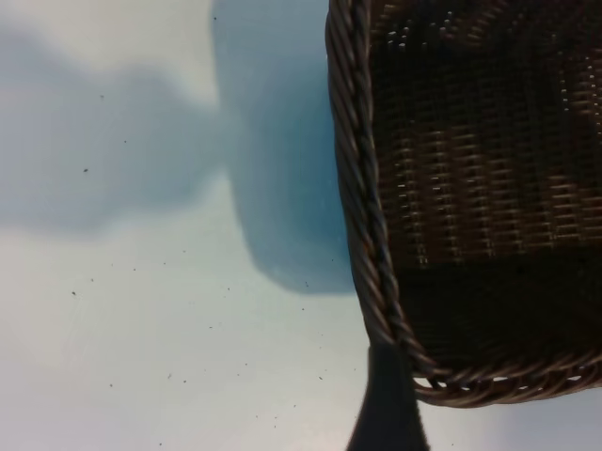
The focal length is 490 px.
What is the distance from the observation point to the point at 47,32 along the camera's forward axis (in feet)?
0.44

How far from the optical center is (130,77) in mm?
140

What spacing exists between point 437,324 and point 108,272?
0.302 ft

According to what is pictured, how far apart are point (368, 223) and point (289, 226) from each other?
39 millimetres

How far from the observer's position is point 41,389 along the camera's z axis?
0.13m

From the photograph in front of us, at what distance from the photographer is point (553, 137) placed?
15.9 cm

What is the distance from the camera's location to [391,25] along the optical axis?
0.475ft

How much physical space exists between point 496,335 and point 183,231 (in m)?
0.09

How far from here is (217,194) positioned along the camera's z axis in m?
0.14

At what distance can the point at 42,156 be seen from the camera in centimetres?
13.1

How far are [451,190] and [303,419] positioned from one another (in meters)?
0.08

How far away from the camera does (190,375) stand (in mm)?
136

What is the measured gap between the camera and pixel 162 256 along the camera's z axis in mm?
137

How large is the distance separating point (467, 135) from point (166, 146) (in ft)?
0.30

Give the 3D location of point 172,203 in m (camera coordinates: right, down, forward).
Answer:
(-0.038, -0.003, 0.140)

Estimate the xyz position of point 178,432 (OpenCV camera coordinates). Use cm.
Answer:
(-3.5, 6.0, 13.4)

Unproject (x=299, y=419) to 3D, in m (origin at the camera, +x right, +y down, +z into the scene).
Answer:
(-0.002, 0.061, 0.144)

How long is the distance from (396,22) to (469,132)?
0.136 feet
